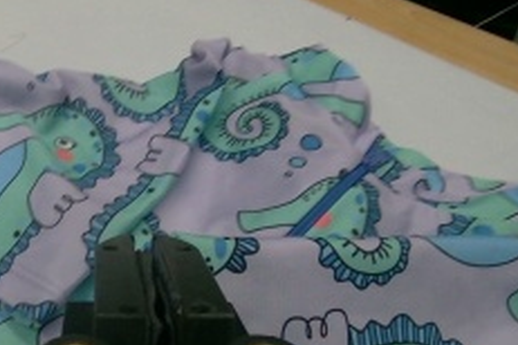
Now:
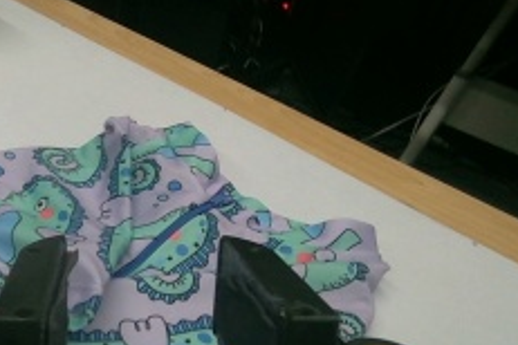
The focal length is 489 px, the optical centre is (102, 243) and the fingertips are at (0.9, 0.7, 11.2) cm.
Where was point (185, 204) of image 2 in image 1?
[332, 173]
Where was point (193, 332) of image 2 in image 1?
out of view
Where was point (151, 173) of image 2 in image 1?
[274, 124]
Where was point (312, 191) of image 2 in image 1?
[490, 130]
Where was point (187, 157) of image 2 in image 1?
[324, 99]
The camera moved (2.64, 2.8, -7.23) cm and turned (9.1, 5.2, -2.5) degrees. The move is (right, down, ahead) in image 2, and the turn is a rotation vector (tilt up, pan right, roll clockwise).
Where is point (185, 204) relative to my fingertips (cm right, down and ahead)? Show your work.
Same point in image 1: (332, 173)
Lens distortion: small
With the camera's turn undone = (332, 173) rotated by (-9.1, -5.2, 2.5) degrees = (279, 261)
Parallax in x = 279 - 185 = 94 px
Pixels from centre = 279 - 102 = 177 px
Depth = (focal length · move right - pixels from centre · move ahead) / parallax = (489 · 2.64 - 177 · (-7.23)) / 94 = (1290.96 - (-1279.71)) / 94 = 2570.67 / 94 = 27.3 cm
Right of the camera = (x - centre x) · depth / focal length = (185 - 102) · 27.3 / 489 = 4.6 cm
Down from the camera = (y - centre y) · depth / focal length = (204 - 243) · 27.3 / 489 = -2.2 cm
Offset = (right, down, depth) - fingertips = (4.6, -2.2, 27.3) - (0.9, 0.7, 11.2) = (3.7, -2.9, 16.1) cm
Between the fingers? no
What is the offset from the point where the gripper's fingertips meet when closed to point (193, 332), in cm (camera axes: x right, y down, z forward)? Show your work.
Same point in image 1: out of view, so can't triangulate
Depth ≈ 22.4 cm
Right of the camera = (x - centre x) · depth / focal length = (193 - 102) · 22.4 / 489 = 4.2 cm
Down from the camera = (y - centre y) · depth / focal length = (332 - 243) · 22.4 / 489 = 4.1 cm
Offset = (right, down, depth) - fingertips = (4.2, 4.1, 22.4) - (0.9, 0.7, 11.2) = (3.3, 3.4, 11.2) cm
Between the fingers? no
